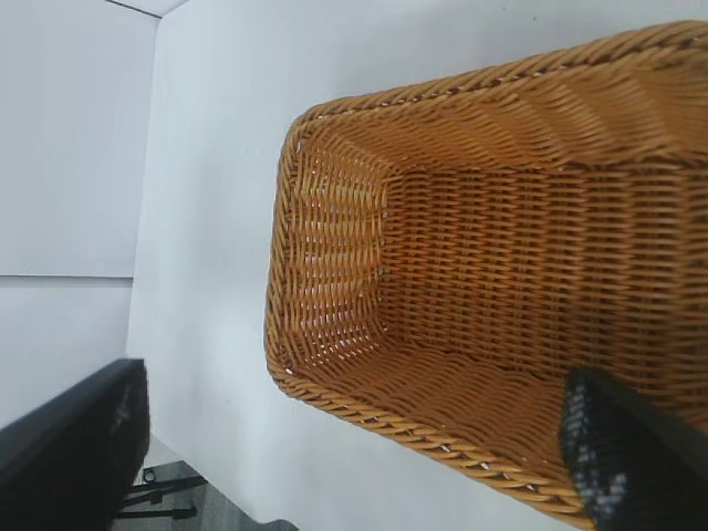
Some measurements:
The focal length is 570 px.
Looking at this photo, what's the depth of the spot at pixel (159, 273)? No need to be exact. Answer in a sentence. The z-distance from the camera to the spot at pixel (159, 273) is 29 in.
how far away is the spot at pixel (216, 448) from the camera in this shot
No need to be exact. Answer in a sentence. The spot at pixel (216, 448) lies at roughly 23 in from the camera.
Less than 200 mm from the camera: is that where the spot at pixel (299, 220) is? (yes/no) no
